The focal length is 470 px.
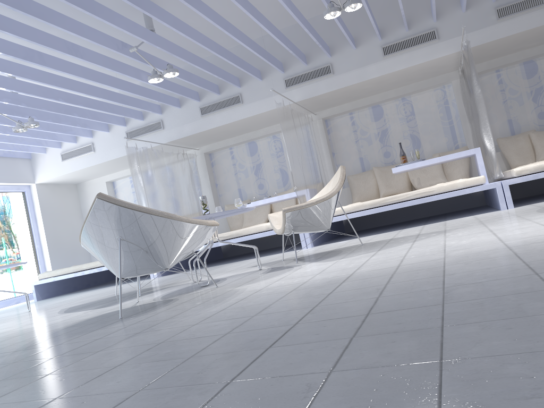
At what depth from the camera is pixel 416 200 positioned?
518 centimetres

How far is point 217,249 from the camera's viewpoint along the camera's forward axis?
8079mm

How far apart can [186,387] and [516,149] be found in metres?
6.60

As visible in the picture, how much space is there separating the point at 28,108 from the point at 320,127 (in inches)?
167

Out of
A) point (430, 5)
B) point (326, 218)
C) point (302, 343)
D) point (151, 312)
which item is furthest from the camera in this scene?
point (430, 5)

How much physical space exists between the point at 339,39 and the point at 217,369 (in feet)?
19.6

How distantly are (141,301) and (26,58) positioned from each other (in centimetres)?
283

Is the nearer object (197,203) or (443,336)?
(443,336)

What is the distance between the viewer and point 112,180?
9.12 metres

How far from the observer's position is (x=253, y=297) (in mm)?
2418

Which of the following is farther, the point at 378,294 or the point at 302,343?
the point at 378,294

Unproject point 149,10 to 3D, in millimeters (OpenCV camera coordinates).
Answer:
(-1112, -1751, 4260)

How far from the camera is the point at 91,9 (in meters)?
4.06

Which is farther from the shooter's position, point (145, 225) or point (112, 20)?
point (112, 20)

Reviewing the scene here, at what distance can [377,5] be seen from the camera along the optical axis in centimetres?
625

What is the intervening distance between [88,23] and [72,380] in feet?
16.3

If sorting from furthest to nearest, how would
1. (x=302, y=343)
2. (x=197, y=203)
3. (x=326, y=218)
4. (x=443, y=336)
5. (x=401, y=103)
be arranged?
(x=197, y=203)
(x=401, y=103)
(x=326, y=218)
(x=302, y=343)
(x=443, y=336)

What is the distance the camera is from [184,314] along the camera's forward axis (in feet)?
7.71

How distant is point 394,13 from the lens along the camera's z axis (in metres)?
6.18

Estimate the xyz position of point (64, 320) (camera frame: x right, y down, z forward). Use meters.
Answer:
(-1.50, 0.84, 3.39)

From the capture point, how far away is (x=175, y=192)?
7.42m

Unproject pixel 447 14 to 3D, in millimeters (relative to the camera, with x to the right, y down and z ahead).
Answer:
(2214, -2403, 5960)

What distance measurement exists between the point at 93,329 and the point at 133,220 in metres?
0.67
